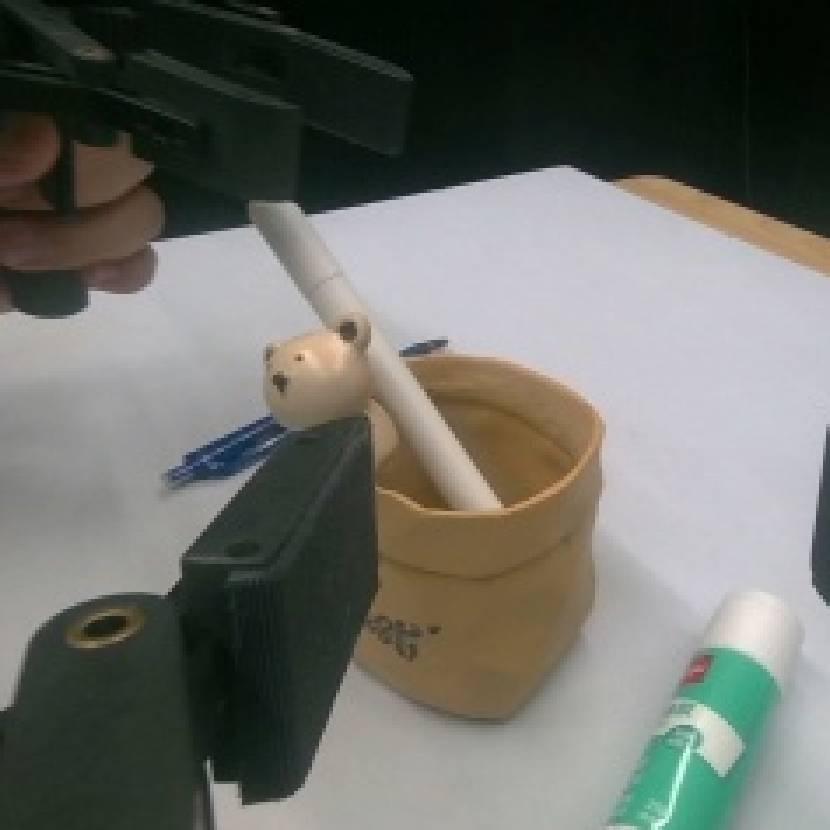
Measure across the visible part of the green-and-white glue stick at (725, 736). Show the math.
True size ≈ 2.3 cm
Endpoints: (669, 708), (757, 752)
Apparent size = √((757 − 669)² + (752 − 708)²) = 98 px
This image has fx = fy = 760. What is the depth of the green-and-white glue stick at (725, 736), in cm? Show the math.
Distance = focal length × true size ÷ apparent size = 760 × 2.3 ÷ 98 = 17.8 cm
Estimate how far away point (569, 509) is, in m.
0.182
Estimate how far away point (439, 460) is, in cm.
20.8
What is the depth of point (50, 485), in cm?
29.8
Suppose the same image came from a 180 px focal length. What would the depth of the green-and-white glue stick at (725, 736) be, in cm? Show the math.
Distance = focal length × true size ÷ apparent size = 180 × 2.3 ÷ 98 = 4.2 cm
